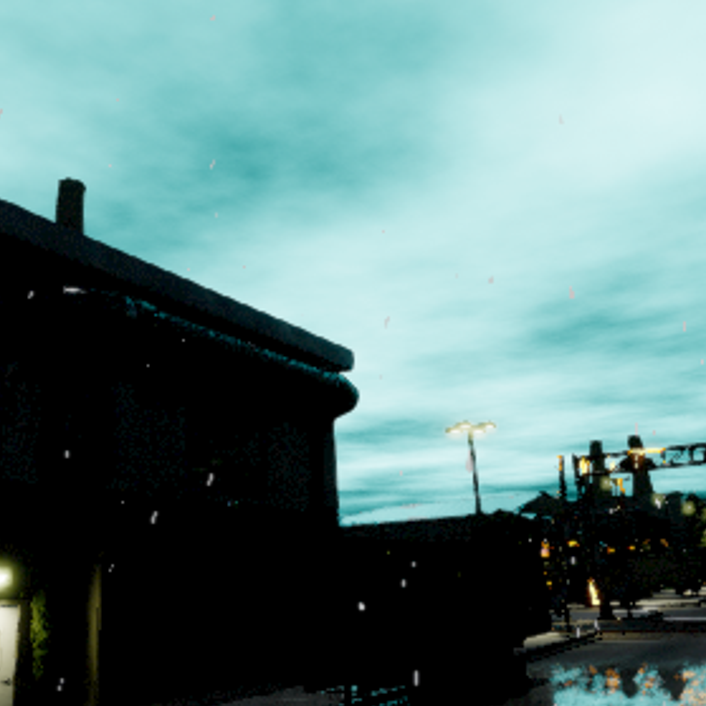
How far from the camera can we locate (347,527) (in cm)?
8042

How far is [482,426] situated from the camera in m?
40.9

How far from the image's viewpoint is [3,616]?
649 inches

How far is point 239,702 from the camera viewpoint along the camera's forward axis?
19387 mm

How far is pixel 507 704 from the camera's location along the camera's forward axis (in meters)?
19.2

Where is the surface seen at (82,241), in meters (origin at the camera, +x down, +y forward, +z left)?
(-2.60, 18.62, 6.42)

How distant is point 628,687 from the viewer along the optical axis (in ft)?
69.9

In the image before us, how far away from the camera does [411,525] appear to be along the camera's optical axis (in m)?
77.3

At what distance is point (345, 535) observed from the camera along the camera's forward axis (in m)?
80.6

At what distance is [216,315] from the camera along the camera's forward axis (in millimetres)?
22754
